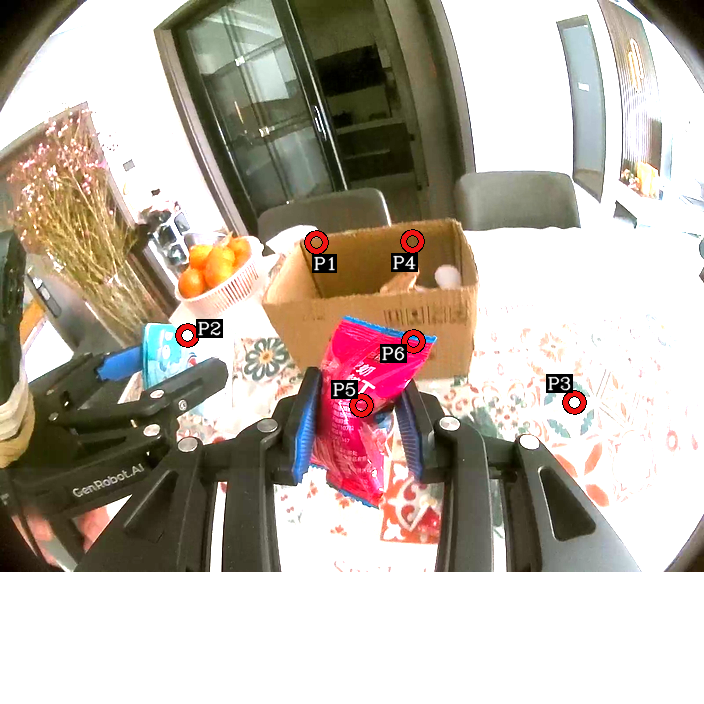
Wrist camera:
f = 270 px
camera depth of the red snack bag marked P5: 10.0 cm.
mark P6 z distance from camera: 11.0 cm.
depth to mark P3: 24.3 cm.
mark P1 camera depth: 38.8 cm.
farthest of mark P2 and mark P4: Mark P4.
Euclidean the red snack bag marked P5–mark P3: 32.3 cm.
